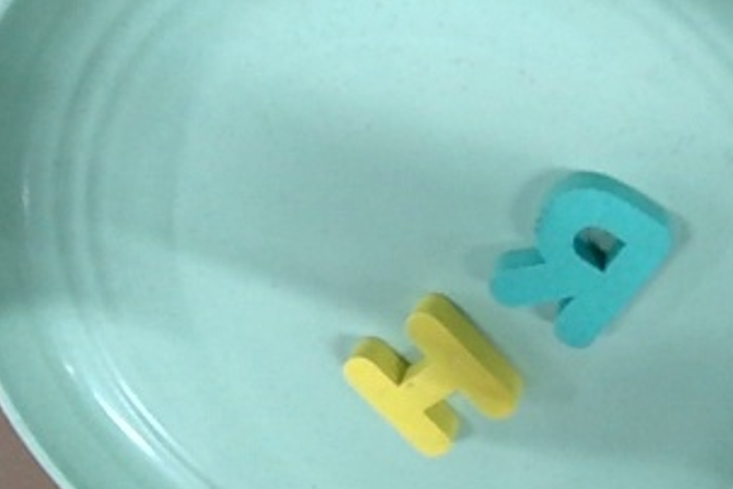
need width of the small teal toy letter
Approximately 2.4 cm.
